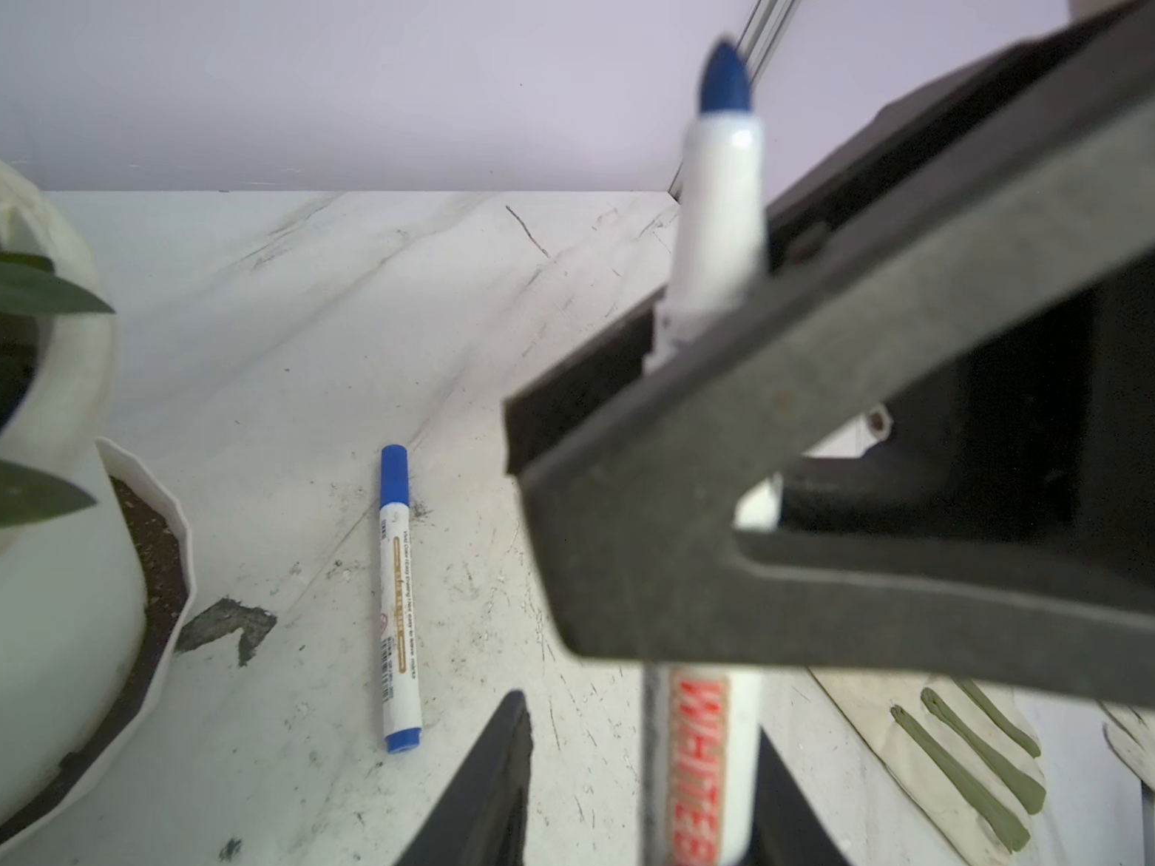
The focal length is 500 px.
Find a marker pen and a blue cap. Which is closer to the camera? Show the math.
Marker pen: at (398, 605), depth: about 22.2 cm
Blue cap: at (393, 457), depth: about 26.5 cm
Comparison: 22.2 < 26.5
Answer: marker pen
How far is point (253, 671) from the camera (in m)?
0.198
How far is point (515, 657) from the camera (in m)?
0.244
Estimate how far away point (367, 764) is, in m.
0.196
